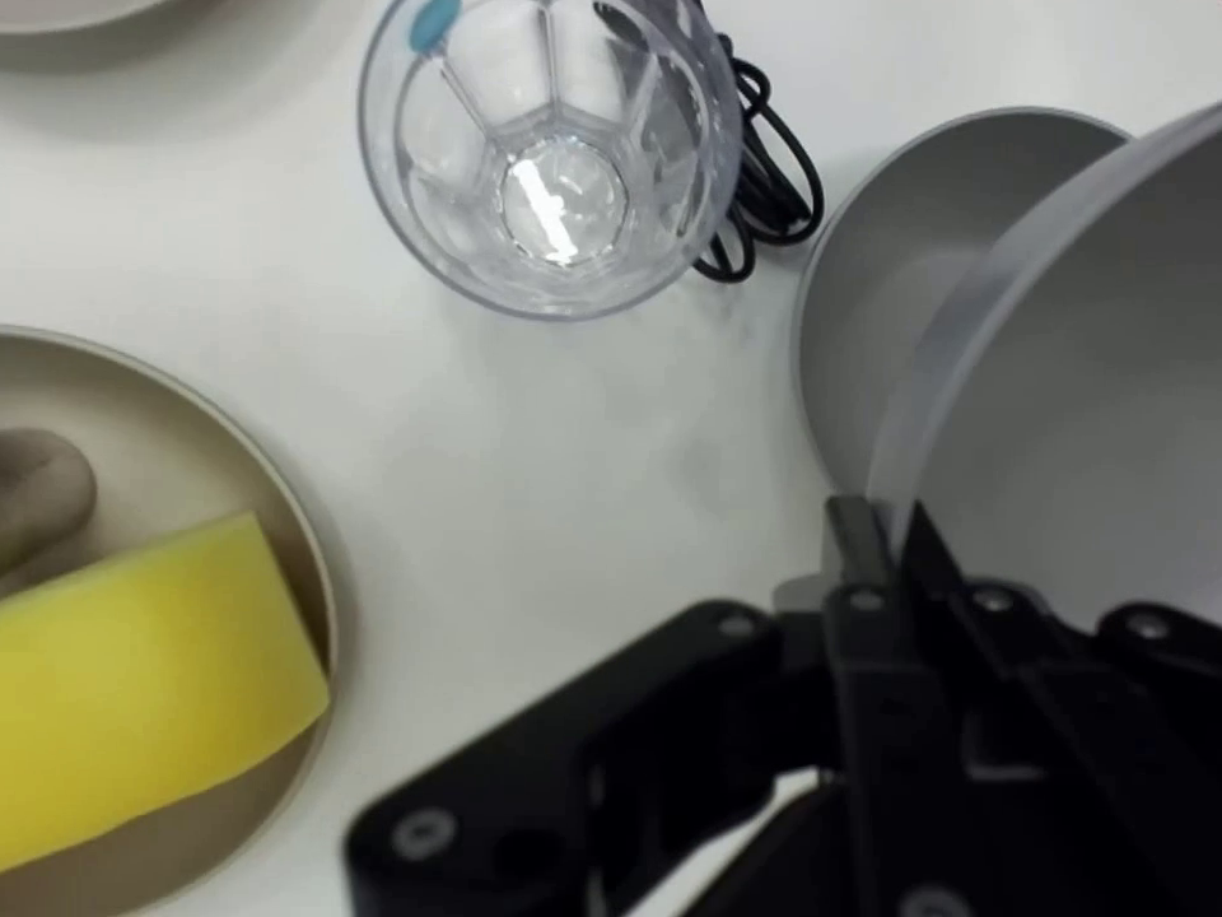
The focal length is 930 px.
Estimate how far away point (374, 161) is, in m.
0.23
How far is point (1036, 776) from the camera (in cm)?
9.8
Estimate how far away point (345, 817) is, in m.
0.40
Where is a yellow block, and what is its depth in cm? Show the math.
Position in the image: (99, 696)
Endpoints: (29, 591), (120, 823)
Size in pixels = √((120 - 29)² + (823 - 591)²) = 249 px
Physical size ≈ 6.9 cm
Depth = focal length × physical size / size in pixels = 930 × 6.9 / 249 = 25.8 cm
